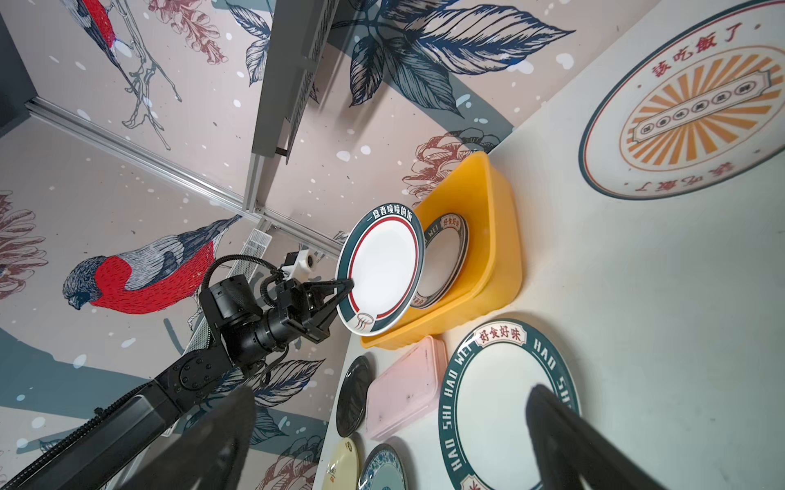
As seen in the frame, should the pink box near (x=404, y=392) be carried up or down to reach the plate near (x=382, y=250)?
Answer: up
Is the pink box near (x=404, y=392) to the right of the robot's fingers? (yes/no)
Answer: yes
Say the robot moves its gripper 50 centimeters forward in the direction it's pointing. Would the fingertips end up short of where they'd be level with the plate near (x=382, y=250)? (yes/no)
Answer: no
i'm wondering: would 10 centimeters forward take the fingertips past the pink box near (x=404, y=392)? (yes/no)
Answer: no
